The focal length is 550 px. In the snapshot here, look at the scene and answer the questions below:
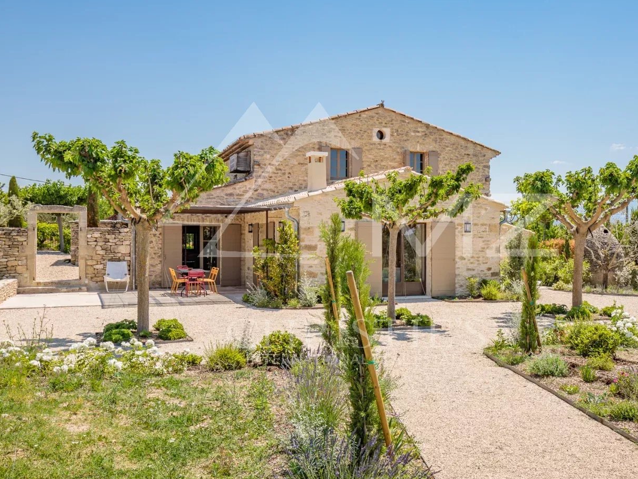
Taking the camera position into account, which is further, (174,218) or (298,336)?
(174,218)

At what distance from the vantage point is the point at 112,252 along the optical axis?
18299mm

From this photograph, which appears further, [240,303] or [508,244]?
[240,303]

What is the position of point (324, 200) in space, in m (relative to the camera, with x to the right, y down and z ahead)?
(0.19, -1.10, 15.33)

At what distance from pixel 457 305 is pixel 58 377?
10636 mm

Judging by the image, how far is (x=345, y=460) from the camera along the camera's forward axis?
153 inches

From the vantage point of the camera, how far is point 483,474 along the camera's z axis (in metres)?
4.39

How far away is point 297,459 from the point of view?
4.28 meters

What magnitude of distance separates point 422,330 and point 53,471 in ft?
26.2

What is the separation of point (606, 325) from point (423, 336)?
140 inches

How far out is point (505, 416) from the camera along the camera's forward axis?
580 cm

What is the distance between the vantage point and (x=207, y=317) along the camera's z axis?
1279 centimetres

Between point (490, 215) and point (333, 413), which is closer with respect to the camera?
point (333, 413)

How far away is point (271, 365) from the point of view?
8131 mm

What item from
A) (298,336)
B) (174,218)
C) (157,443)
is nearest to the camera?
(157,443)

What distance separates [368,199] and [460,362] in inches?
169

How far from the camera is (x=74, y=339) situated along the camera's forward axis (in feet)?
32.9

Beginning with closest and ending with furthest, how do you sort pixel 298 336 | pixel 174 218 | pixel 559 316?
pixel 298 336, pixel 559 316, pixel 174 218

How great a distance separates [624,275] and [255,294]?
513 inches

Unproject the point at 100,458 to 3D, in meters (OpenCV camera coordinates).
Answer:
(-1.78, 1.79, 4.63)

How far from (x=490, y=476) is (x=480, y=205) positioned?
1364 cm

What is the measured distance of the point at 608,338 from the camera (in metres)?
8.26

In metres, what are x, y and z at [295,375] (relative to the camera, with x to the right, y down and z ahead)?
(-0.25, 1.52, 6.14)
